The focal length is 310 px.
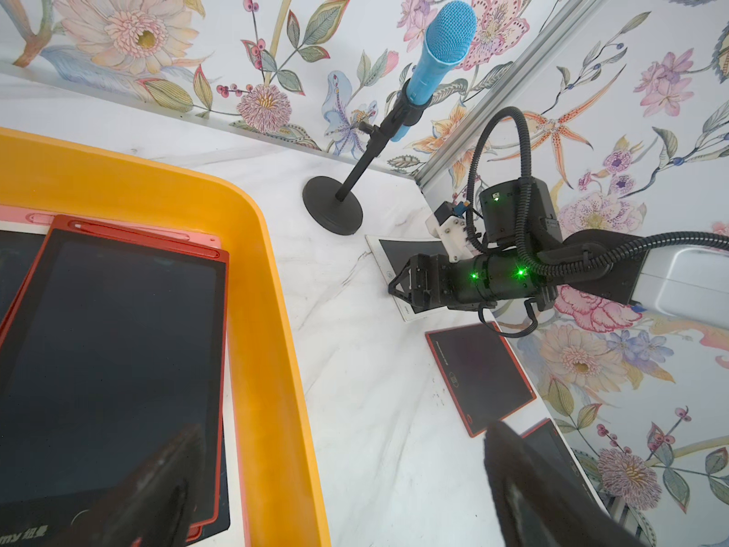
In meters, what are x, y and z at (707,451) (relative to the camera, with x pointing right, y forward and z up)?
(0.525, 0.508, -0.255)

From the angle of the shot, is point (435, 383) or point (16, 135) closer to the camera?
point (16, 135)

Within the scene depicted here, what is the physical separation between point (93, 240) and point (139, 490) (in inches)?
10.43

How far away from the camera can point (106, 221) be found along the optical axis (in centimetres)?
27.4

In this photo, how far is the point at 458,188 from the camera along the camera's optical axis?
2.597ft

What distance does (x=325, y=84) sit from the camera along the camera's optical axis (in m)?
0.51

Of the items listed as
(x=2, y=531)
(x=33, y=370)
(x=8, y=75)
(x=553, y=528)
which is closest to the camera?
(x=553, y=528)

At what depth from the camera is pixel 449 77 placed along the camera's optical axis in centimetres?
62.0

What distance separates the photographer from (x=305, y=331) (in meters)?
0.36

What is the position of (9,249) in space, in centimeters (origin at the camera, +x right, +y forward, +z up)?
(-26.3, 21.0, 1.7)

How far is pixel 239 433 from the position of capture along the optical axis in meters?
0.26

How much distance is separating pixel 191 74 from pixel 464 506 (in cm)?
63.4

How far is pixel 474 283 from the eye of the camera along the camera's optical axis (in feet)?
1.28

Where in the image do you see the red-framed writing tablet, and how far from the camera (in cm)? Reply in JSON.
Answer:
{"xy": [102, 354], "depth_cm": 21.3}

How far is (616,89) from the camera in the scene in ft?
1.87

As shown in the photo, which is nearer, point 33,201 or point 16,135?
point 16,135

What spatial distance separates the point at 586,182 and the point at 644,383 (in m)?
0.35

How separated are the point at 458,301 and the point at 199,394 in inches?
12.41
